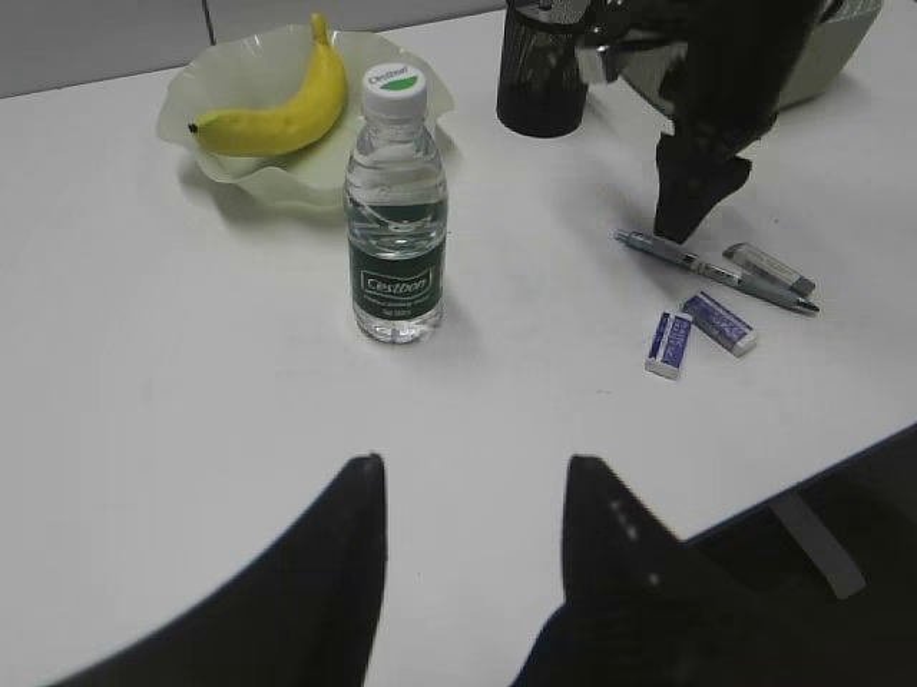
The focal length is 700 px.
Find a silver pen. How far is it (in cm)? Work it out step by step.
Pixel: (664, 249)
Edge pixels: (616, 231), (817, 311)
Size in the image = sqrt((817 - 616)^2 + (311 - 231)^2) = 216 px
Real size ≈ 14.7 cm
Distance from the camera = focal length * real size / size in the image = 700 * 14.7 / 216 = 47.6 cm
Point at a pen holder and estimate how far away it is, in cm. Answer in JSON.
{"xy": [539, 92], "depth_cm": 58.0}
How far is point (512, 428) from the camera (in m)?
0.414
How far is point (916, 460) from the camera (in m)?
1.207
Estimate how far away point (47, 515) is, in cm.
36.4
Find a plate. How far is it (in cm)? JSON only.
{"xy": [255, 70], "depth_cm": 58.8}
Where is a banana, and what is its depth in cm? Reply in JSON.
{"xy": [278, 129], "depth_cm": 53.0}
